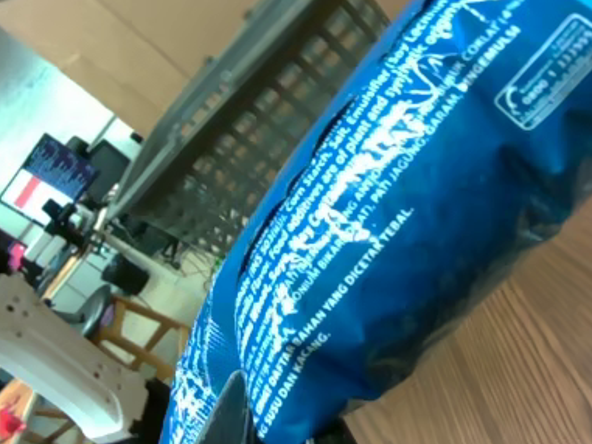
Query: Of the two, the point at (205, 140) and the point at (266, 235), which is closest to the camera?
Result: point at (266, 235)
Query: Compute the depth of the point at (41, 162) in camera coordinates. In metres, please. Round it. Digits only.
Result: 3.13
Query: Let me know the depth of the point at (271, 78). In metres, please. Round it. Digits only.
Result: 0.52
